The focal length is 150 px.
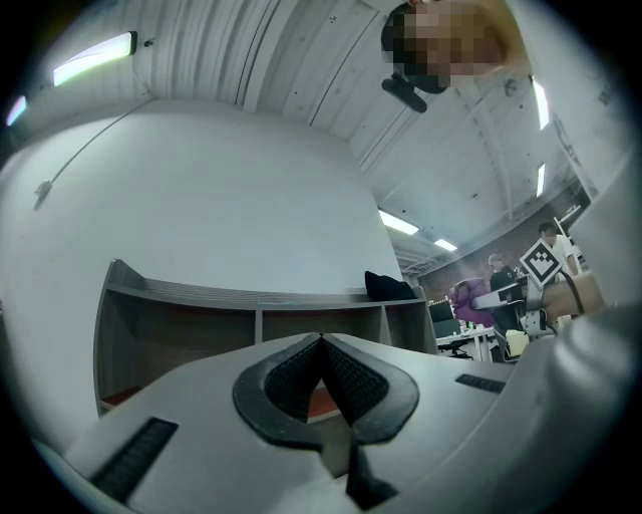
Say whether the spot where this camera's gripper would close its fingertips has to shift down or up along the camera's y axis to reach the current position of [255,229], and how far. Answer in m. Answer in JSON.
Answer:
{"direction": "up", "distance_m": 0.141}

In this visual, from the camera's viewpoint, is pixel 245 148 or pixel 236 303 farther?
pixel 245 148

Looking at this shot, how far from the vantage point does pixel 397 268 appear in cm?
72.3

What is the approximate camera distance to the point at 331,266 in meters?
0.538

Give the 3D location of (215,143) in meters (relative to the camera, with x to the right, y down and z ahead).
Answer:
(-0.538, -0.574, 0.566)

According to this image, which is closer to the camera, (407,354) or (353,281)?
(407,354)

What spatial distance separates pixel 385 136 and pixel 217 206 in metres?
1.713

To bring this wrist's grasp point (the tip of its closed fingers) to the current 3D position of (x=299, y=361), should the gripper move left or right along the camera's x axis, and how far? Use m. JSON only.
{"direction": "left", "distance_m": 0.021}

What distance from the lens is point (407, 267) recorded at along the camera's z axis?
164.56 inches

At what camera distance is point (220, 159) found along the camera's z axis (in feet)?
1.756

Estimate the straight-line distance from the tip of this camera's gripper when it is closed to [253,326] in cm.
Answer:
32.0

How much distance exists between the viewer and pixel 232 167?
543mm

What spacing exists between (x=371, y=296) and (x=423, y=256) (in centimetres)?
425.2

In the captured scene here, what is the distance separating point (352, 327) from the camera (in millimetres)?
466

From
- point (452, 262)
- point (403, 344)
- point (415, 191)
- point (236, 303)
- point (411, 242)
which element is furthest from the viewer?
point (452, 262)

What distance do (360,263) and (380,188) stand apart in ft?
5.628

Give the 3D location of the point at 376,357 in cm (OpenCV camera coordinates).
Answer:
(2.9, 5.3, 6.8)

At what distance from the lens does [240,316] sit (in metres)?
0.338

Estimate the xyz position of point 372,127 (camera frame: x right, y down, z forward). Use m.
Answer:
(0.519, -1.297, 1.217)

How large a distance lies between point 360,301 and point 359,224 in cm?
39.2

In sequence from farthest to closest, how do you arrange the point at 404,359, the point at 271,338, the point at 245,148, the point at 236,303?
the point at 245,148, the point at 271,338, the point at 236,303, the point at 404,359

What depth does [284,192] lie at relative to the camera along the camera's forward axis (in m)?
0.606

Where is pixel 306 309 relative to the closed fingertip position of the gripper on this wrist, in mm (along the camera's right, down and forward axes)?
(-38, 55, 184)

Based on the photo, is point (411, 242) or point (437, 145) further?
point (411, 242)

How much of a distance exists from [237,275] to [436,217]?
125.70 inches

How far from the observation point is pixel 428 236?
9.572 feet

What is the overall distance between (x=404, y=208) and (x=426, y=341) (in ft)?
7.456
